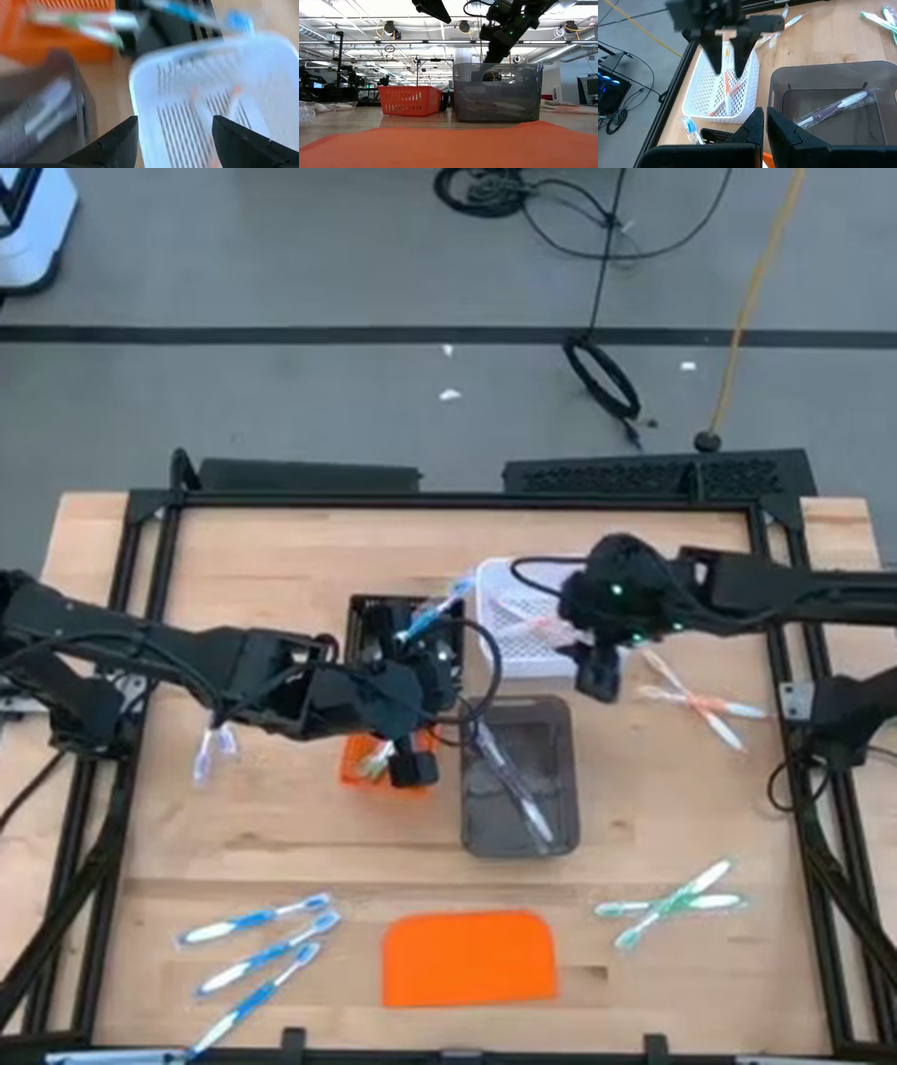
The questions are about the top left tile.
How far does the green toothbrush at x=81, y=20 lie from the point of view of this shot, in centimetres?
22.5 cm
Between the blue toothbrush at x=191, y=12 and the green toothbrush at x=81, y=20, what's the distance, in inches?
4.9 in
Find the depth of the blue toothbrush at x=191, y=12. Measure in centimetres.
22.4 cm
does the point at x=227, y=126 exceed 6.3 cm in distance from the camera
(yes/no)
yes
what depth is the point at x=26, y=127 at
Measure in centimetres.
20.4 cm
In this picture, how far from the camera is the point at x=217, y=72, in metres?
0.215 m
